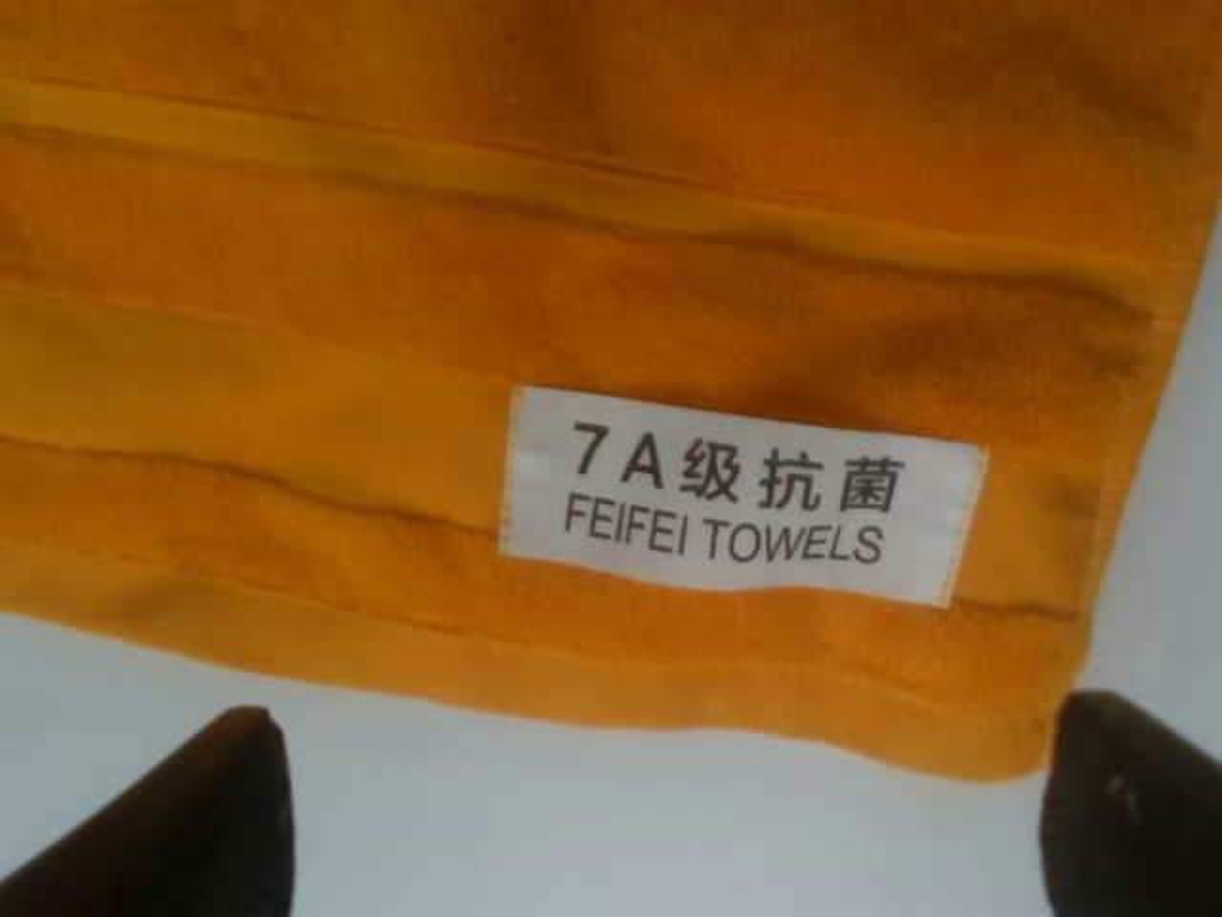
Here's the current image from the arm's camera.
Q1. What's the white label's width?
A1. 1.2 inches.

Q2. Determine the length of the white label.
A2. 3.1 inches.

